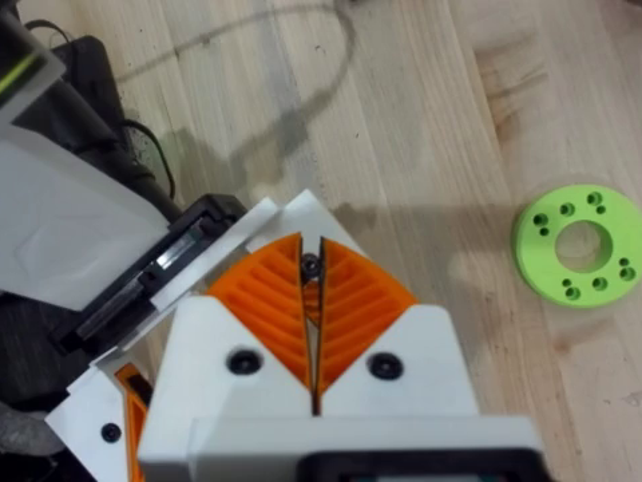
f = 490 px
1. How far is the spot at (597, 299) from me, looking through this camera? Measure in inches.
13.6
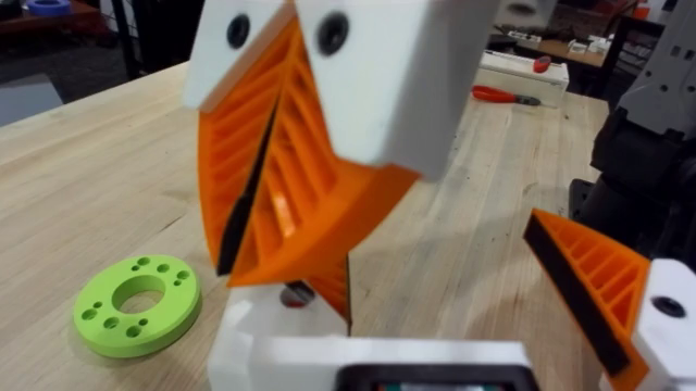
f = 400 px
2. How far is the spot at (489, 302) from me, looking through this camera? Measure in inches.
14.1
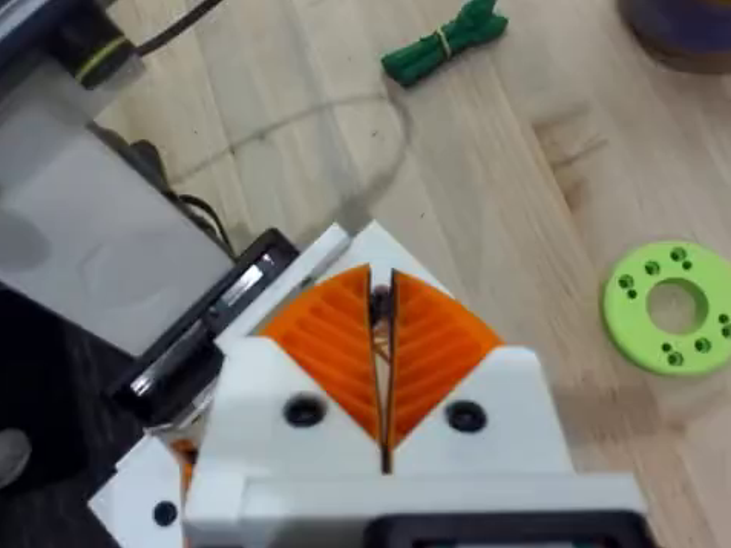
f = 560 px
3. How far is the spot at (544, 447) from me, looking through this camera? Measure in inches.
4.5
